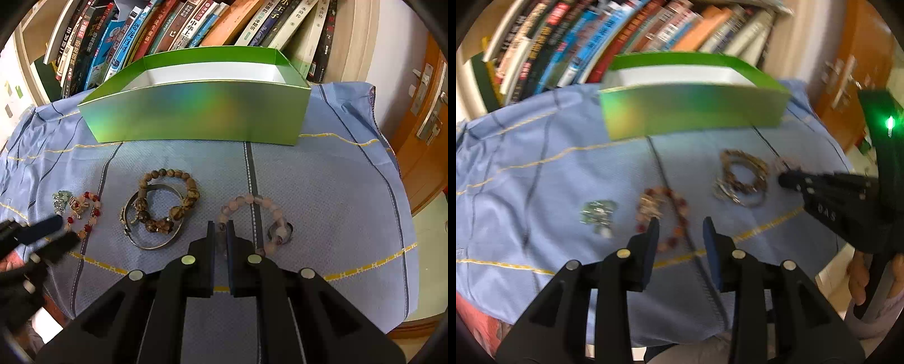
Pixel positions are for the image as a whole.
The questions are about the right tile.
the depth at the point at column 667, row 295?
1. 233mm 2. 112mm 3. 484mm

2

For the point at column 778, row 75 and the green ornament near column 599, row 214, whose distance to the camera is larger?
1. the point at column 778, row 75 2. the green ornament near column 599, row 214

1

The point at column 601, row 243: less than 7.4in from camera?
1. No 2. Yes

2

